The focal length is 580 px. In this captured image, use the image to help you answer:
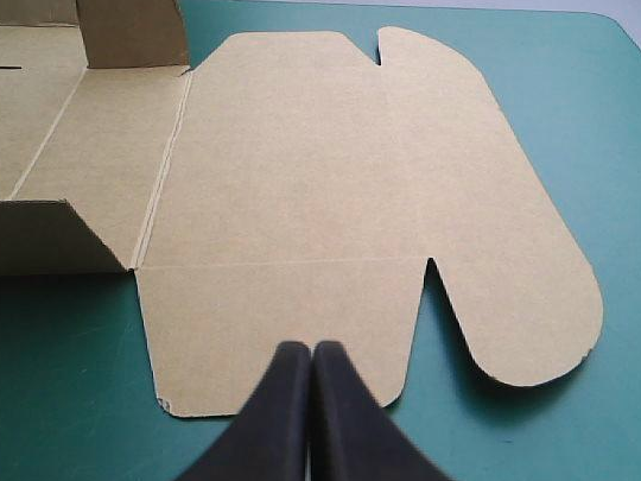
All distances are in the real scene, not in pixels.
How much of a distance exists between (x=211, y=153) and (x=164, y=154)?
0.036 m

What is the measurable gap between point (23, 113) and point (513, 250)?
39.8cm

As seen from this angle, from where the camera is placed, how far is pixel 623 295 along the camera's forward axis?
0.366 m

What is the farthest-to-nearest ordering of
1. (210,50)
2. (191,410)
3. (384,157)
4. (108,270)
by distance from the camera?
(210,50) > (384,157) > (108,270) > (191,410)

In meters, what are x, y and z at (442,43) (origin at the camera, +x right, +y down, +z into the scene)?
(0.129, -0.210, 0.627)

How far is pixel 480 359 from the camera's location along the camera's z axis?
0.319 metres

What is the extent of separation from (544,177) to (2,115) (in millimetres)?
434

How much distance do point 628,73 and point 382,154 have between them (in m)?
0.297

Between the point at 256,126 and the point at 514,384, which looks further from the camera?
the point at 256,126

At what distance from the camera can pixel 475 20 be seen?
67.2 centimetres

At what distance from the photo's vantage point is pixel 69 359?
1.019 ft

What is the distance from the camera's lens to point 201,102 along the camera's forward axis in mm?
517

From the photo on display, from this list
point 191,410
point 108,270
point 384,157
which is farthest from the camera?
point 384,157

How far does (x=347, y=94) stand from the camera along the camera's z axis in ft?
1.754

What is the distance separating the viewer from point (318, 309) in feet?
1.122

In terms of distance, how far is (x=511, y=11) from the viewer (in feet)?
2.286

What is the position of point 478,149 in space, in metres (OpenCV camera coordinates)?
(0.127, -0.074, 0.475)

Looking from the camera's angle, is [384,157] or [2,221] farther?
[384,157]

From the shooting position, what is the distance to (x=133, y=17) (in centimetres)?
50.2

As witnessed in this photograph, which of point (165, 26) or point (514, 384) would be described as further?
point (165, 26)

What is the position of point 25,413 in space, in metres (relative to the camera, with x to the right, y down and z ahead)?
(-0.144, 0.084, 0.286)

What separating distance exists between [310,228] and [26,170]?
214mm

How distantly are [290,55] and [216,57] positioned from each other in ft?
0.242
